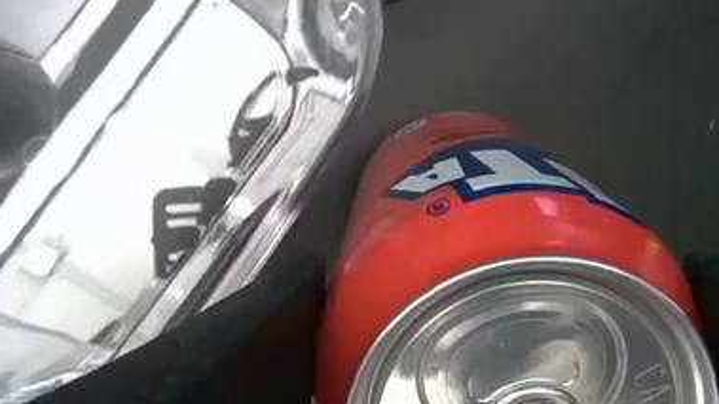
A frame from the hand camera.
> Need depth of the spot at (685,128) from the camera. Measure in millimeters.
218mm.
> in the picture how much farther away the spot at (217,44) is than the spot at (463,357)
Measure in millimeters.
124mm.
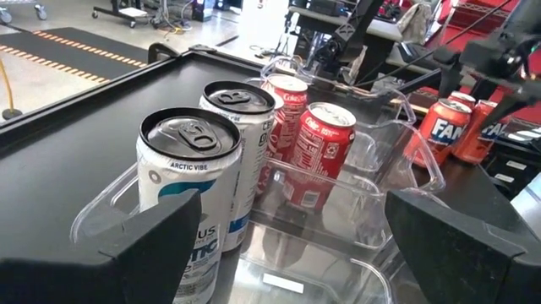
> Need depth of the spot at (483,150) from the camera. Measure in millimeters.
563mm.
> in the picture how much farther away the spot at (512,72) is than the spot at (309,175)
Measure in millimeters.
124mm.
